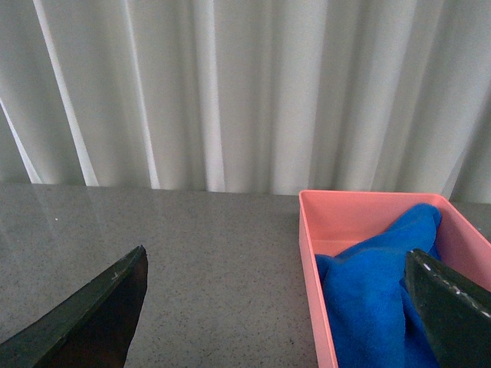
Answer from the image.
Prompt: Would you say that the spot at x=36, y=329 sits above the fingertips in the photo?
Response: nope

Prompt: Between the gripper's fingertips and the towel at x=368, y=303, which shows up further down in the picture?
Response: the towel at x=368, y=303

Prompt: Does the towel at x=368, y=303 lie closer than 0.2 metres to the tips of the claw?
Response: nope

